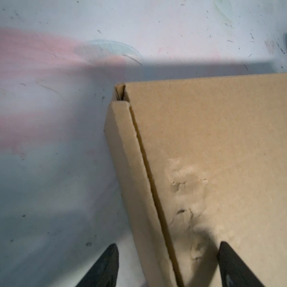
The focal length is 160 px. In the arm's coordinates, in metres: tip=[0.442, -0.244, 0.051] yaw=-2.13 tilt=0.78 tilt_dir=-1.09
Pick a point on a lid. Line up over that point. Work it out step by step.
Lid: at (241, 148)
Spot straight below the gripper: (164, 250)
Error right in the picture: about 0.057 m
Error up in the picture: about 0.059 m
Picture right, in the arm's axes = (cos(yaw), sin(yaw)) = (cos(-2.13), sin(-2.13)) = (-0.531, -0.848)
Picture up, in the arm's axes = (-sin(yaw), cos(yaw)) = (0.848, -0.531)
Move = error right * picture right + error up * picture up = 0.057 * (-0.531, -0.848) + 0.059 * (0.848, -0.531) = (0.020, -0.080) m
Goal = tip + move = (0.442, -0.244) + (0.020, -0.080) = (0.462, -0.324) m
Length of the move = sqrt(0.020^2 + (-0.080)^2) = 0.082 m
Lined up to begin with (within 0.02 m)? 0.082 >= 0.02, so no
